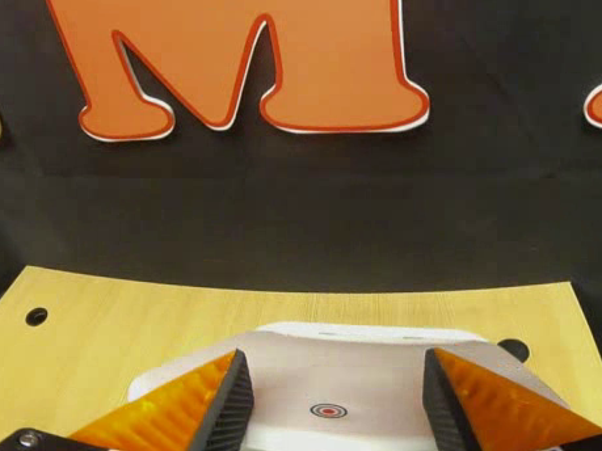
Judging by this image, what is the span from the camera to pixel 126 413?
4.15 inches

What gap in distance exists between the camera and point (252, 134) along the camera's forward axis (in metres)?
0.371

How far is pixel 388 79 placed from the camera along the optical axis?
0.301 m

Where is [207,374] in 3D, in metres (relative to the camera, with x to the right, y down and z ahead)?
(-0.033, 0.059, 0.137)

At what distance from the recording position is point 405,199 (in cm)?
42.4

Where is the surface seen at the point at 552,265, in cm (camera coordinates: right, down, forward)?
(35.0, 7.3, 51.5)

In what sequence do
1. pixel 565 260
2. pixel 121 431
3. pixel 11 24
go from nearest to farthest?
pixel 121 431 → pixel 11 24 → pixel 565 260

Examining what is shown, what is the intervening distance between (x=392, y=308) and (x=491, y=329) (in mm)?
153

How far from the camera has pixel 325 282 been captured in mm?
611

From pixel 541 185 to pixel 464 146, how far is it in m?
0.110

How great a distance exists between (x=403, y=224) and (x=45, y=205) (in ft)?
1.674

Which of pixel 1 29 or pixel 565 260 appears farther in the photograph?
pixel 565 260

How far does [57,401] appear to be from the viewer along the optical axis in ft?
1.698

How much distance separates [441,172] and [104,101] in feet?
1.091

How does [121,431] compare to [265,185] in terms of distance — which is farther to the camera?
[265,185]

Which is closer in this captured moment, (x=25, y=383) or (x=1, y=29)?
(x=1, y=29)

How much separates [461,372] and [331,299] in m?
0.523

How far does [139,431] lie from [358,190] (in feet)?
1.164

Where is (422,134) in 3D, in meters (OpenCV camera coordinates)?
(0.106, -0.089, 0.346)

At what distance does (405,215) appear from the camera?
446mm

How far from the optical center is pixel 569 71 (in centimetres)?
26.6

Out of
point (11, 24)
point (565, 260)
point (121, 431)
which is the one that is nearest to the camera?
point (121, 431)

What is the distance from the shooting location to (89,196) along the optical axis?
505 mm
